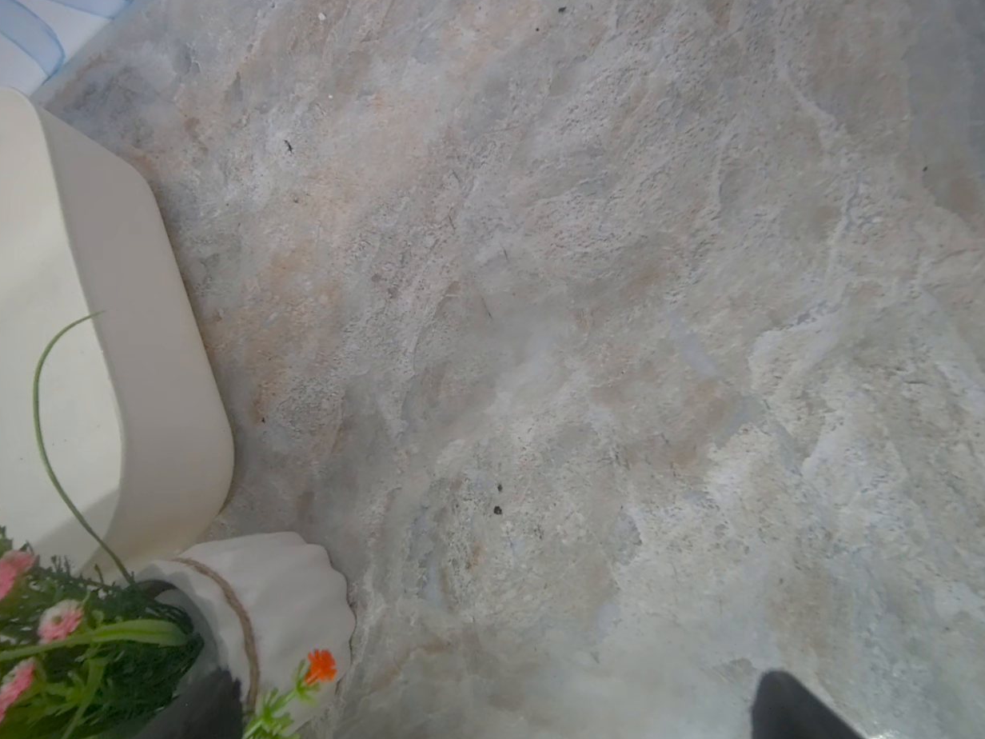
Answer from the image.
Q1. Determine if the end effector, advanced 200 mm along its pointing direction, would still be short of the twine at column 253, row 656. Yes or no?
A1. no

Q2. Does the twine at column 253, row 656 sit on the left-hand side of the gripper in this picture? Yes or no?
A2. yes

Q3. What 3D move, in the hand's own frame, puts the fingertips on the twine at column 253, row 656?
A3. left by 107 mm, down by 105 mm and forward by 93 mm

